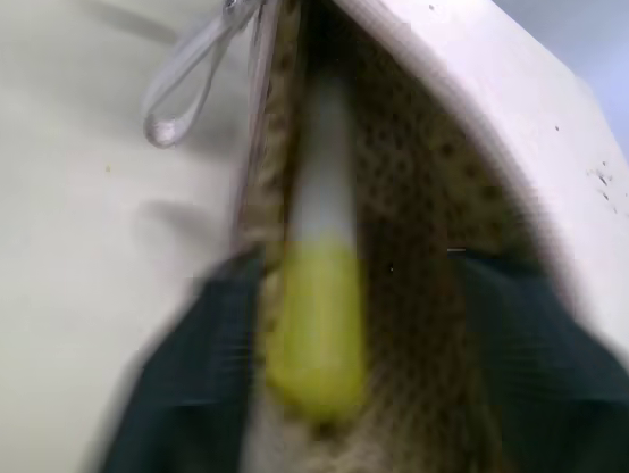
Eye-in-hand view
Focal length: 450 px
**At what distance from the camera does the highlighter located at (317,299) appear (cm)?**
11.0 centimetres

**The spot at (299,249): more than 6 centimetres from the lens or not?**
yes

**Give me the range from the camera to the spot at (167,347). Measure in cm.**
6.7 centimetres

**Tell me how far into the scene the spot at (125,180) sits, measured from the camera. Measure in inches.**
6.0 inches

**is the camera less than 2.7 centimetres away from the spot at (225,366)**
no

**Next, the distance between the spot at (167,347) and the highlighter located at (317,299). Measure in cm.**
4.8 centimetres

